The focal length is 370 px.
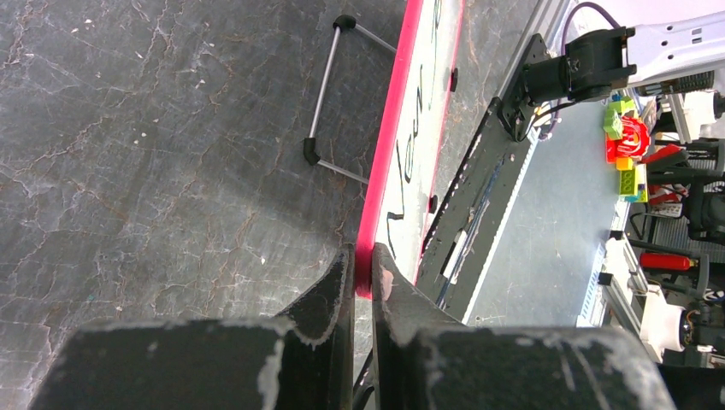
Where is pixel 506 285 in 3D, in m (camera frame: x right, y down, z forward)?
(0.210, 0.121, 0.560)

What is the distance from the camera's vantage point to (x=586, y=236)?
76.0cm

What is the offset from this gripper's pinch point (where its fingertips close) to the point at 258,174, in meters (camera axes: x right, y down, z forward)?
(-0.091, -0.045, 0.165)

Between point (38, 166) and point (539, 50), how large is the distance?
669 millimetres

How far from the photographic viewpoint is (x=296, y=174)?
0.337 m

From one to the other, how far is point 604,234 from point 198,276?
0.857 meters

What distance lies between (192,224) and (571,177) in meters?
0.687

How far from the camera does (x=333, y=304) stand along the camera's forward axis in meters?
0.087

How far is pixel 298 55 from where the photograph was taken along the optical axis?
1.111ft

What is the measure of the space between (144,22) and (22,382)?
0.802ft

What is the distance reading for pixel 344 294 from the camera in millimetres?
94

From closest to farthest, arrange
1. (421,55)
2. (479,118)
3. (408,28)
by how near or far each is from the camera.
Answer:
1. (408,28)
2. (421,55)
3. (479,118)

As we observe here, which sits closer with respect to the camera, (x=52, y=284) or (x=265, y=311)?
(x=52, y=284)

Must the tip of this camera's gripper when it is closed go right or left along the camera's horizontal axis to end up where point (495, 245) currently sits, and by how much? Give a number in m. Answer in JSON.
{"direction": "right", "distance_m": 0.189}

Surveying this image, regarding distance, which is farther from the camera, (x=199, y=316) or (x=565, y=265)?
(x=565, y=265)

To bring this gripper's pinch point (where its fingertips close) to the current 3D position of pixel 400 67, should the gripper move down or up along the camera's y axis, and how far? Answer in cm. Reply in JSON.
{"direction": "up", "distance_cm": 7.5}

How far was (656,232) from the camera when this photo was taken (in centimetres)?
387.9

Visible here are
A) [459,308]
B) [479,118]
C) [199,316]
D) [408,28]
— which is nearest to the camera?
[408,28]

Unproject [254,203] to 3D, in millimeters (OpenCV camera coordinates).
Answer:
(-96, -2, 312)

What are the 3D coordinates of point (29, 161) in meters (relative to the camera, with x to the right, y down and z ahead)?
(-0.206, -0.027, 0.222)

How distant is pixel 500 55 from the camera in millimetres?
560

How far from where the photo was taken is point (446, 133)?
47.6 centimetres

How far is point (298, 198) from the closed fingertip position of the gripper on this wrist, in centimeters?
20.0

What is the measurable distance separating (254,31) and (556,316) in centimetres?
66.3

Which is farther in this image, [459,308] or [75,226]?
[459,308]

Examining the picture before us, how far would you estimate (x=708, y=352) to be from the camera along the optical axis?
0.885 m

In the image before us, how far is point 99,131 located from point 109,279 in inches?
3.93
